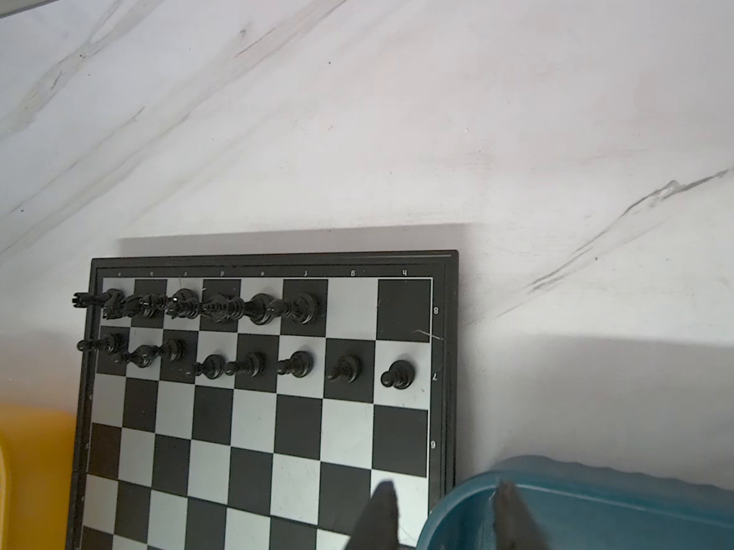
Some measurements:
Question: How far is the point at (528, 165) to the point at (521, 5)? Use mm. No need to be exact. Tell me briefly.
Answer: Straight line: 98 mm.

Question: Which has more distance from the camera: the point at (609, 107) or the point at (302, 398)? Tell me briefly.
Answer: The point at (302, 398) is farther.

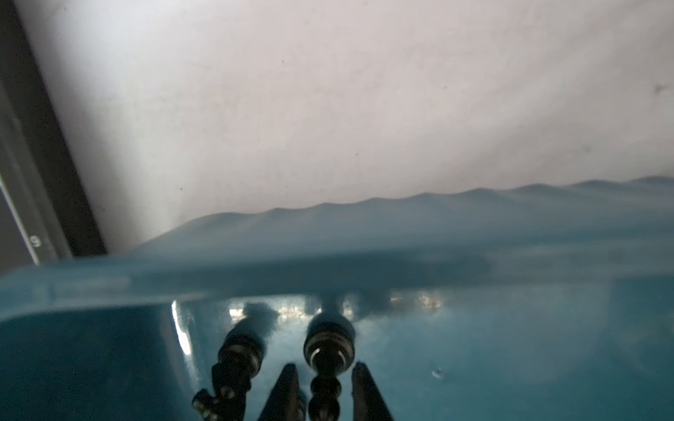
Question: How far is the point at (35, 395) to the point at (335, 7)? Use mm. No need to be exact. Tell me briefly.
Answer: Straight line: 125 mm.

